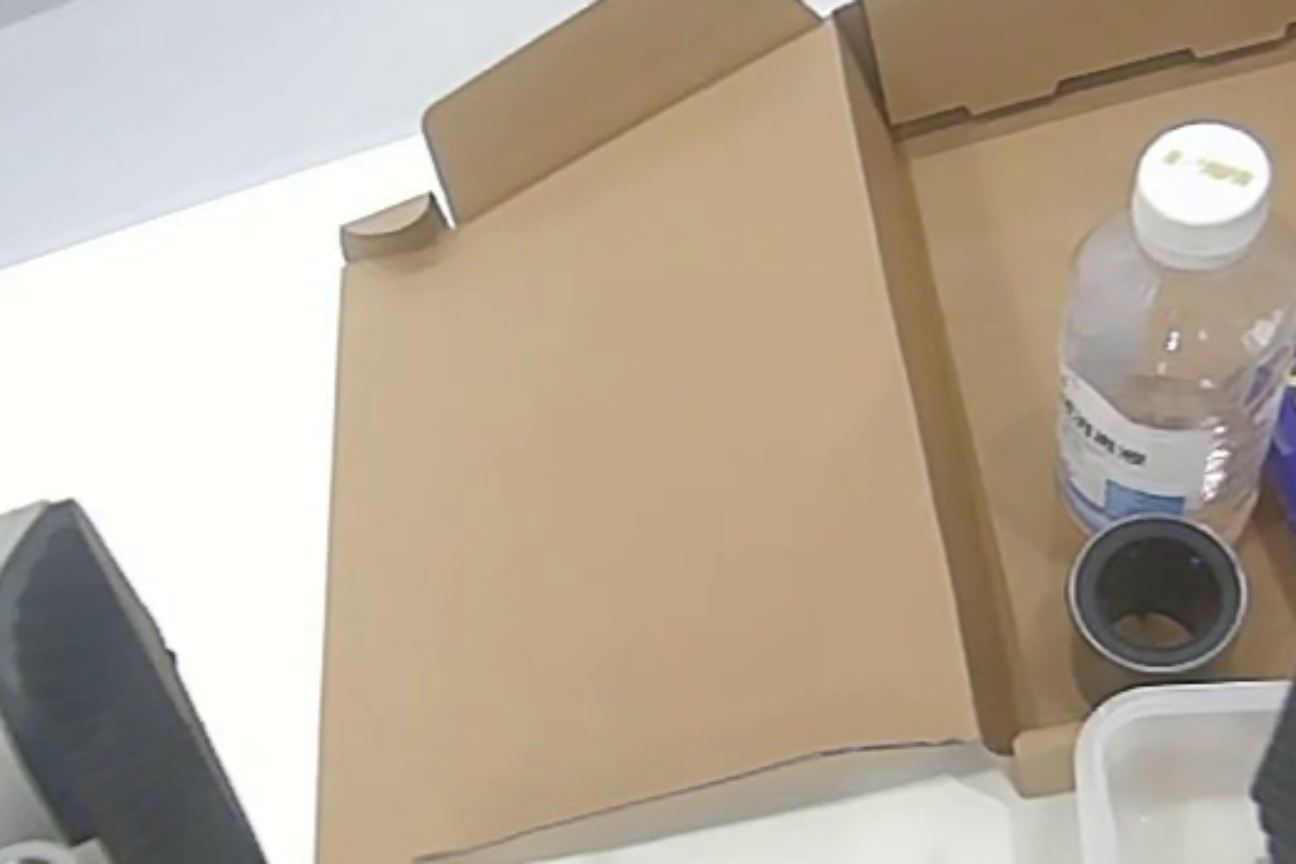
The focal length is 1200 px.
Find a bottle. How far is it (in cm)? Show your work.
Position in the image: (1182, 315)
Endpoints: (1066, 308), (1292, 351)
Apparent size = √((1292 - 1066)² + (351 - 308)²) = 230 px
True size ≈ 5.8 cm
Distance = focal length · true size / apparent size = 1200 · 5.8 / 230 = 30.3 cm
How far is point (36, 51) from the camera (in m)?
2.265
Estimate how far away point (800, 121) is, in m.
0.475
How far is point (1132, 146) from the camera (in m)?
0.496
